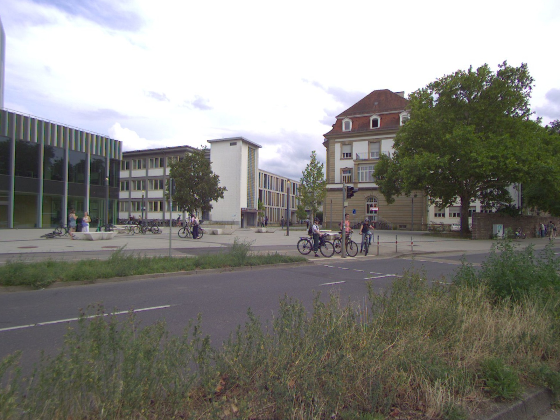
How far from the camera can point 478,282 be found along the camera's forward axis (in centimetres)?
495

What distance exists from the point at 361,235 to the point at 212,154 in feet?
128

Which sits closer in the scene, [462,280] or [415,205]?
[462,280]

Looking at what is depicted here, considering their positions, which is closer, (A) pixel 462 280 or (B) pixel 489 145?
(A) pixel 462 280

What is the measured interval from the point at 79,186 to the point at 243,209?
75.9 ft

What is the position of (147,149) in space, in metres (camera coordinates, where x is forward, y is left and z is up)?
(51.95, 20.35, 8.82)

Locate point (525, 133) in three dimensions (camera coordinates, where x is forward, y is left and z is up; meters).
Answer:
(32.55, -22.36, 6.69)

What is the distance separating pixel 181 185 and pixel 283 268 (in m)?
13.1

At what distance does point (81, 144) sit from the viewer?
35.9 metres

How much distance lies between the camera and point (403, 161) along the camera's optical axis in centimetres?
3219

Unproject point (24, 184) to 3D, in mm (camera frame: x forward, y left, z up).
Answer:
(30515, 23398, 2262)

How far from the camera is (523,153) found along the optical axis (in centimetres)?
2868

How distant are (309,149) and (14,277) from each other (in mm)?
37603

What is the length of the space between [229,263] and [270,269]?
1428 mm

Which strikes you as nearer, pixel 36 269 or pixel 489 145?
pixel 36 269

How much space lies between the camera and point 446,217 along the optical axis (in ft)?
203

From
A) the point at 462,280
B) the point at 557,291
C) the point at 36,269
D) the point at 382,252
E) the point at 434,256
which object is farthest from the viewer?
the point at 382,252

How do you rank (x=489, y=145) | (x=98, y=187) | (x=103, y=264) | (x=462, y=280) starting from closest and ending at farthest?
(x=462, y=280) → (x=103, y=264) → (x=489, y=145) → (x=98, y=187)

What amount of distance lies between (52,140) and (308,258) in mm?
31822

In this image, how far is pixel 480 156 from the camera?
95.4 feet

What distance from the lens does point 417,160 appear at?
3110 centimetres

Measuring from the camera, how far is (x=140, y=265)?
9425mm

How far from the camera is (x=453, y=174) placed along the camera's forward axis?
37.6m
